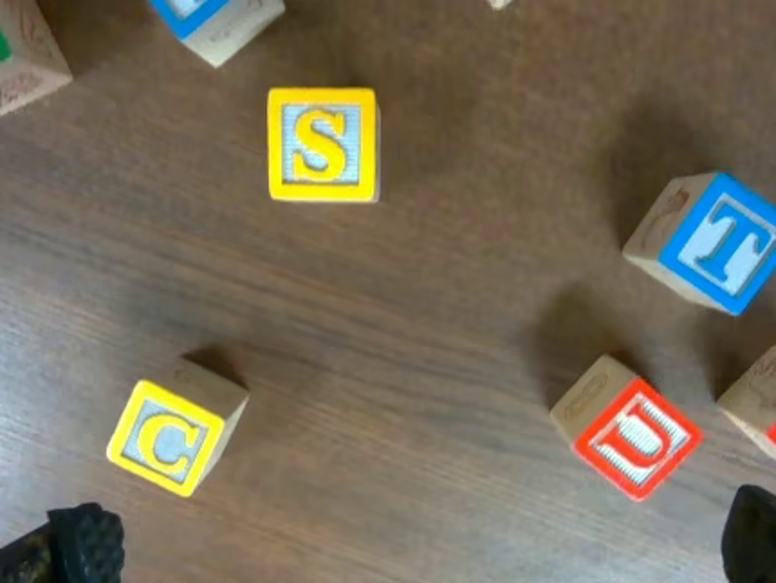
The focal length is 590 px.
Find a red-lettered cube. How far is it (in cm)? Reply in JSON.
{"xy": [630, 434], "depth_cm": 17.8}
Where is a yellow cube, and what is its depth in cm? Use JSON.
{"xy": [322, 118], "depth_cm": 16.2}
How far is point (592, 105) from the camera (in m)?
0.190
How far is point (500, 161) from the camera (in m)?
0.193
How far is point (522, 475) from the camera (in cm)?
21.3
